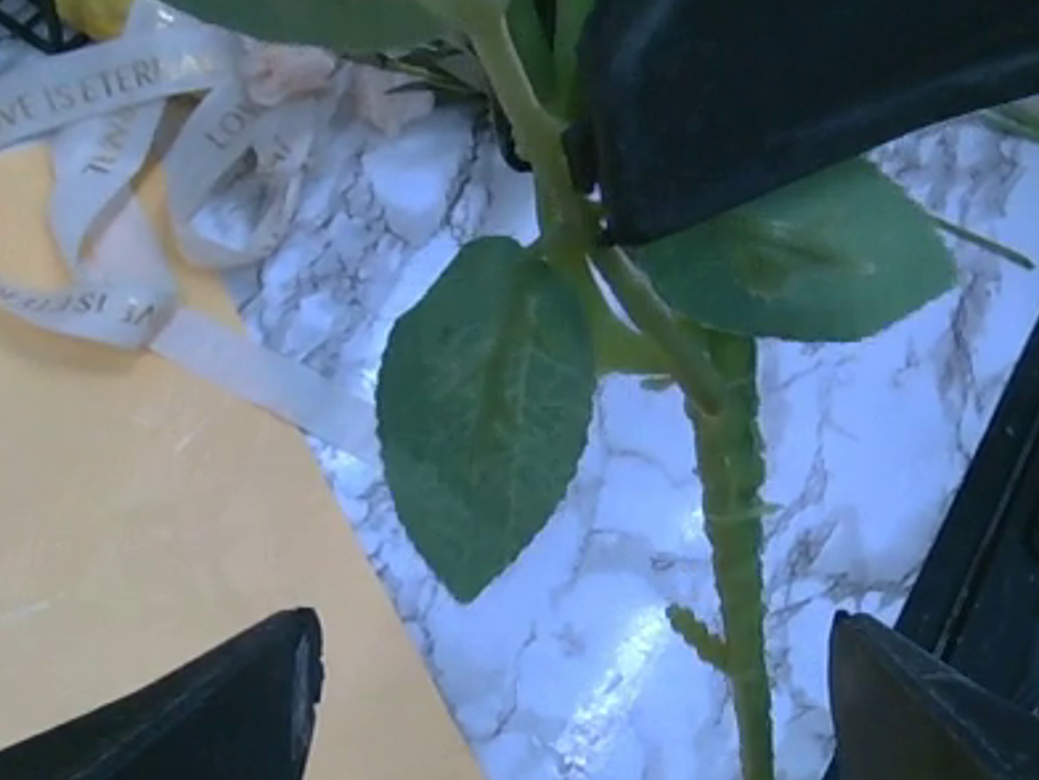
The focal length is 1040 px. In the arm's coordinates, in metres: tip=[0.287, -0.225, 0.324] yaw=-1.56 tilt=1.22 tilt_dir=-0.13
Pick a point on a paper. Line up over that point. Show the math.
Paper: at (14, 516)
Going straight down, the gripper lands at: (334, 768)
Offset right in the image ≈ -0.128 m
Offset up in the image ≈ 0.091 m
Image right, in the arm's axes = (cos(yaw), sin(yaw)) = (cos(-1.56), sin(-1.56)) = (0.011, -1.000)
Image up, in the arm's axes = (-sin(yaw), cos(yaw)) = (1.000, 0.011)
Move = offset right × image right + offset up × image up = -0.128 × (0.011, -1.000) + 0.091 × (1.000, 0.011) = (0.090, 0.129) m
Goal = tip + move = (0.287, -0.225) + (0.090, 0.129) = (0.377, -0.096) m
Distance to move = √(0.090² + 0.129²) = 0.157 m
Already lined up (within 0.02 m)? 0.157 ≥ 0.02, so no
